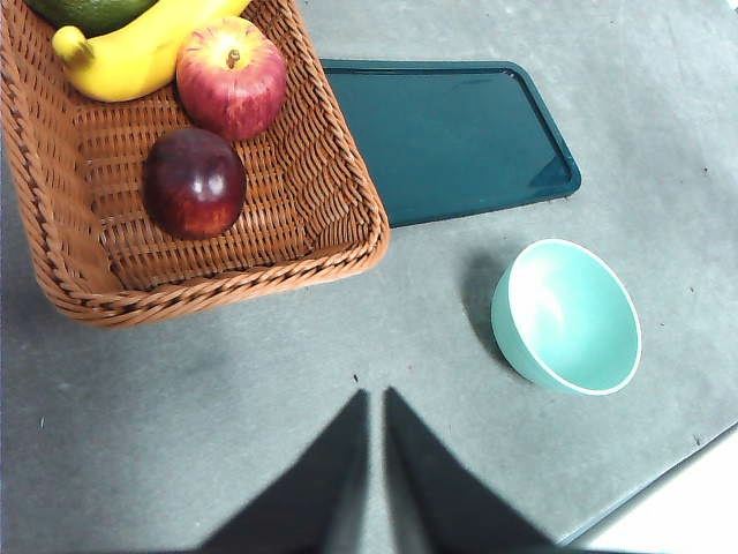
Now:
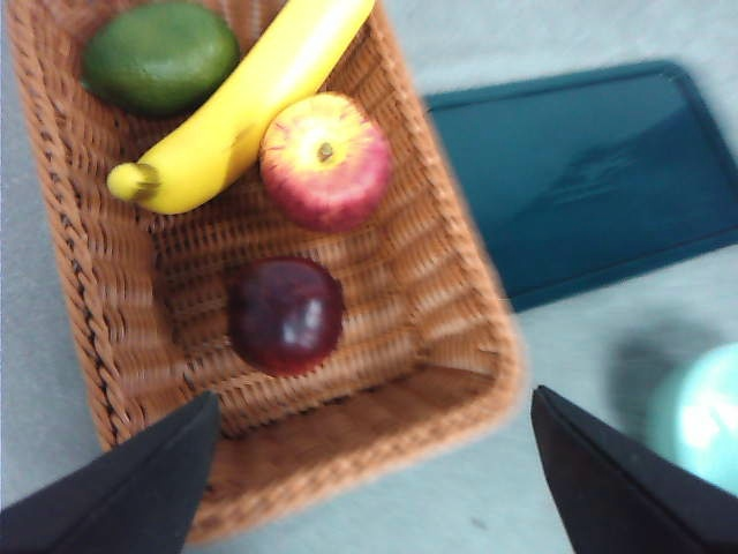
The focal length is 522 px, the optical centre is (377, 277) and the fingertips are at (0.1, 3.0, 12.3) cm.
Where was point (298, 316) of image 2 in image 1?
[207, 169]
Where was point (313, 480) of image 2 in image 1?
[217, 290]
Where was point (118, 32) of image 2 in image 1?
out of view
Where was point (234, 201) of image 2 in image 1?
[152, 112]
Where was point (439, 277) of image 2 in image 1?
[327, 173]
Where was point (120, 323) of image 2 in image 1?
[50, 167]
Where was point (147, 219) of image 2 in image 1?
[71, 113]
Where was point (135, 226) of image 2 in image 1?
[62, 114]
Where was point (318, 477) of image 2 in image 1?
[222, 288]
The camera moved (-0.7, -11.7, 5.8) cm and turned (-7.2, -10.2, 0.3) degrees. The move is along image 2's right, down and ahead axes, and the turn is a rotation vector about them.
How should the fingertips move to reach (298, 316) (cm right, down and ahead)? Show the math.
Same point in image 1: (207, 169)
Lens distortion: small
Corrected for the turn = (207, 169) rotated by (7.2, 10.2, -0.3) degrees = (301, 105)
Parallax in y = 105 - 316 = -211 px
Pixels from centre = 105 - 277 = -172 px
Depth = (focal length × move down - pixels from centre × move ahead) / parallax = (522 × (-11.7) - (-172) × 5.8) / (-211) = (-6107.4 - (-997.6)) / (-211) = -5109.8 / (-211) = 24.2 cm
Right of the camera = (x - centre x) × depth / focal length = (298 - 377) × 24.2 / 522 = -3.7 cm
Down from the camera = (y - centre y) × depth / focal length = (316 - 277) × 24.2 / 522 = 1.8 cm
From the fingertips = (right, down, depth) - fingertips = (-3.7, 1.8, 24.2) - (0.1, 3.0, 12.3) = (-3.8, -1.2, 11.9) cm
If I closed now, would that point be between the fingertips? no
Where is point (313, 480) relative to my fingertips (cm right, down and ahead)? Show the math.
Same point in image 1: (217, 290)
Lens distortion: small
Corrected for the turn = (217, 290) rotated by (7.2, 10.2, -0.3) degrees = (314, 225)
Parallax in y = 225 - 480 = -255 px
Pixels from centre = 225 - 277 = -52 px
Depth = (focal length × move down - pixels from centre × move ahead) / parallax = (522 × (-11.7) - (-52) × 5.8) / (-255) = (-6107.4 - (-301.6)) / (-255) = -5805.8 / (-255) = 22.8 cm
Right of the camera = (x - centre x) × depth / focal length = (313 - 377) × 22.8 / 522 = -2.8 cm
Down from the camera = (y - centre y) × depth / focal length = (480 - 277) × 22.8 / 522 = 8.9 cm
From the fingertips = (right, down, depth) - fingertips = (-2.8, 8.9, 22.8) - (0.1, 3.0, 12.3) = (-2.9, 5.9, 10.5) cm
If I closed now, would that point be between the fingertips? no
